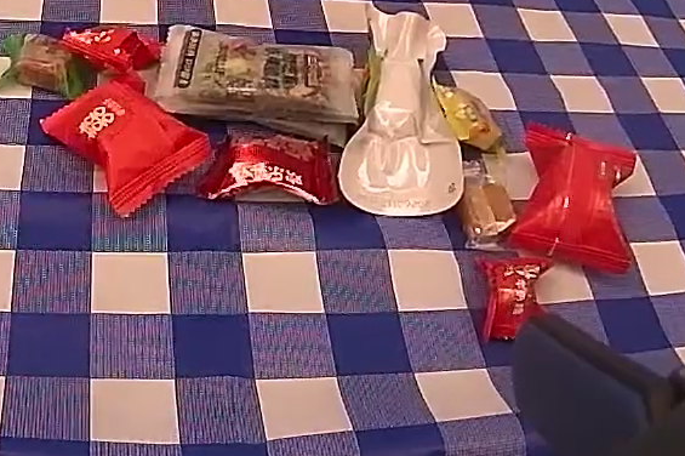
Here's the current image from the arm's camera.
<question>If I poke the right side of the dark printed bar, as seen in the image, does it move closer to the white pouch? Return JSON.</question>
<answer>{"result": "no"}</answer>
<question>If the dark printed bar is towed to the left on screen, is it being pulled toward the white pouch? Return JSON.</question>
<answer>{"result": "no"}</answer>
